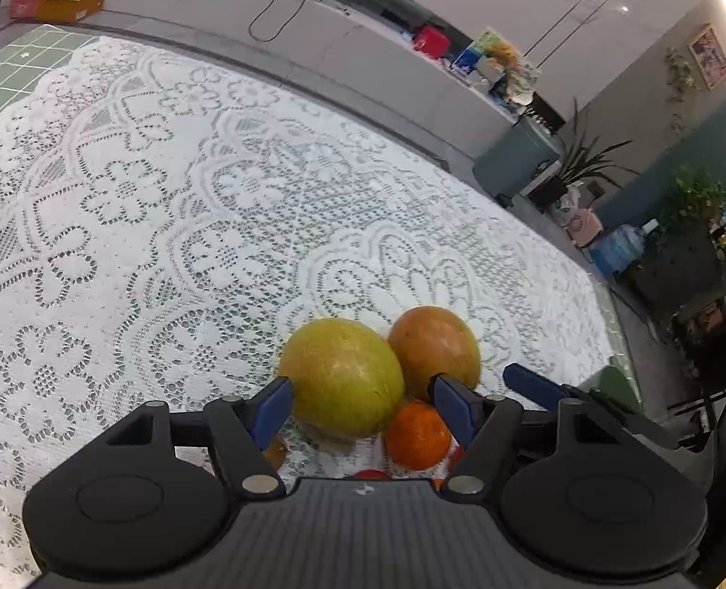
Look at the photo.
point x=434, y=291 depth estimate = 0.32 m
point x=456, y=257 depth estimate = 0.36 m
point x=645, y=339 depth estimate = 2.23 m
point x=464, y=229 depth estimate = 0.40 m
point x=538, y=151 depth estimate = 1.33 m
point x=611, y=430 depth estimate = 0.07 m
